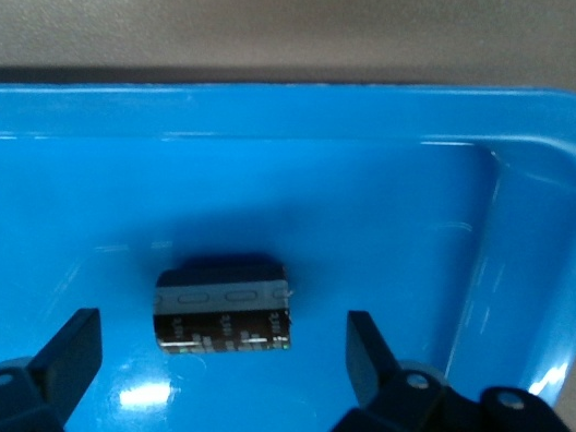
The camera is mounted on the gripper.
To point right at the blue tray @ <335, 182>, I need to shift 4 cm to the right and 6 cm up.
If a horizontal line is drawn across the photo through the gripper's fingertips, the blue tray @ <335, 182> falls above it.
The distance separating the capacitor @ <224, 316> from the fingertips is 3 cm.
